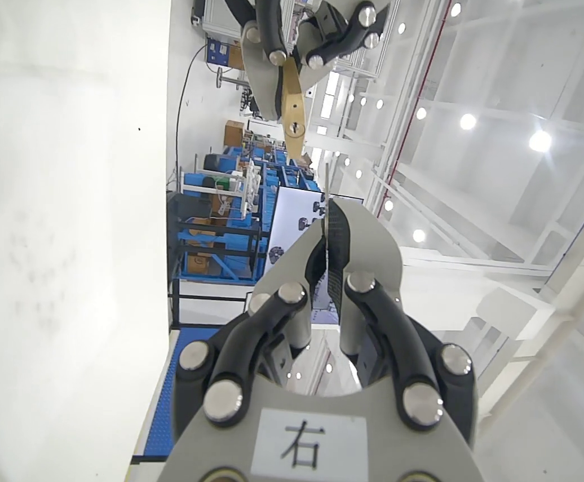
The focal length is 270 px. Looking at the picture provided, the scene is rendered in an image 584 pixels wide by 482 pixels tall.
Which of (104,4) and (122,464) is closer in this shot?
(104,4)

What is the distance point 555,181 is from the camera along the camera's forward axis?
11.498 ft

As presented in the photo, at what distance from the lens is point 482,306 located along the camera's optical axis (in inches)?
132.76

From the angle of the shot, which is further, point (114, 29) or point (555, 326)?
point (555, 326)

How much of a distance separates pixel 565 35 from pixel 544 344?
4589 millimetres

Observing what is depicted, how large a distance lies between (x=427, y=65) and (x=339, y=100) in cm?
232.7

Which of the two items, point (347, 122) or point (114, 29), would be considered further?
point (347, 122)

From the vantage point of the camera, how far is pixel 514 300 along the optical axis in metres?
2.972

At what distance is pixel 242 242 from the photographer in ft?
8.900

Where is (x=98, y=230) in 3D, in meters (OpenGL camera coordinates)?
(-0.206, 0.011, -0.294)

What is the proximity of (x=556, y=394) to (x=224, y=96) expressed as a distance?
21.416 ft

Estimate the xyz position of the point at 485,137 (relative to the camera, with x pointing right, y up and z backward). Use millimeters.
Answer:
(3610, 1901, -4534)

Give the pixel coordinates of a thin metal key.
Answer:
(327, 208)

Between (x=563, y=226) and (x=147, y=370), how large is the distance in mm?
5015

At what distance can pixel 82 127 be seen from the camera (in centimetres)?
23.4

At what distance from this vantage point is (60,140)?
0.211 m

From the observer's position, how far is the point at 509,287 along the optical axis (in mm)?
3095

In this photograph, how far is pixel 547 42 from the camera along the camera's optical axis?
3463 mm
